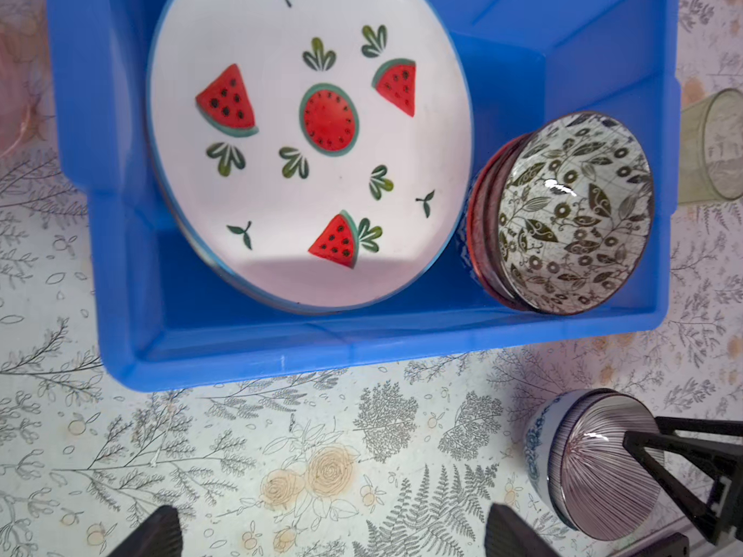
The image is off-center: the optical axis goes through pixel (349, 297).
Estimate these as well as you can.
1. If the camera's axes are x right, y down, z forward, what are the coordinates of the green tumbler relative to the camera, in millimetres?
[304, -129, 291]
